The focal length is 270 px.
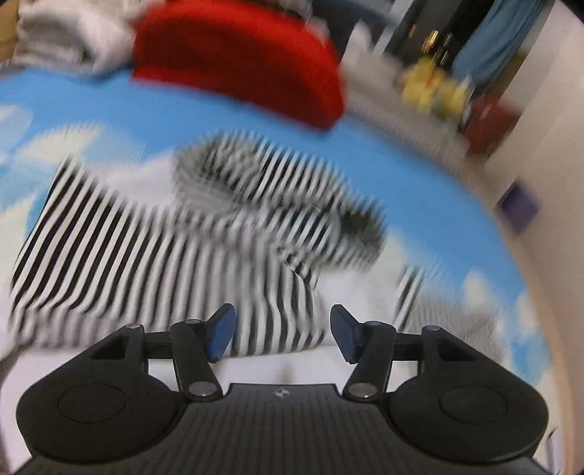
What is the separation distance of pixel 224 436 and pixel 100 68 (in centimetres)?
82.0

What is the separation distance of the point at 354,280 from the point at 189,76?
627mm

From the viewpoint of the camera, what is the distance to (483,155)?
1104 mm

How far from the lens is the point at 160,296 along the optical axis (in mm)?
253

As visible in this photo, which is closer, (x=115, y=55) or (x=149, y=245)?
(x=149, y=245)

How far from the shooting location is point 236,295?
288 millimetres

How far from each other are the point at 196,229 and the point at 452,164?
1.202 meters

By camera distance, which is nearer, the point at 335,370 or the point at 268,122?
the point at 335,370

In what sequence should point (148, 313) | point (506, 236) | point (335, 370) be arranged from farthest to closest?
point (506, 236) → point (335, 370) → point (148, 313)

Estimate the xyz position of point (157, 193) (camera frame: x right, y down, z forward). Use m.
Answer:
(-0.170, -0.067, 0.331)

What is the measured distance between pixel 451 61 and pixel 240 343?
7.013ft

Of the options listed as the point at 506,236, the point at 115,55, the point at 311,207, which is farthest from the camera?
the point at 506,236

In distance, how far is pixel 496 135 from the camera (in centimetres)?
97.9

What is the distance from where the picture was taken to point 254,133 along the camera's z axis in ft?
1.822

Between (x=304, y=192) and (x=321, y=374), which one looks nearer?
(x=321, y=374)

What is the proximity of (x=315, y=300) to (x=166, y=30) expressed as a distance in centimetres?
67.6

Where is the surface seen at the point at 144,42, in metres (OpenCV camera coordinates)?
(-0.359, -0.511, 0.477)

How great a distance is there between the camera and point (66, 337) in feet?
0.605

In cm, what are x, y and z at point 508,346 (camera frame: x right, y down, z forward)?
(51.8, 23.7, 44.1)

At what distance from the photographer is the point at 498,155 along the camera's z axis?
1.073 meters

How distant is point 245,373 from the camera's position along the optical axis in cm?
23.9

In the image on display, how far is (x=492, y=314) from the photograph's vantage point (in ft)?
1.598

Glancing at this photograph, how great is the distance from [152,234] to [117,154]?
0.202 m
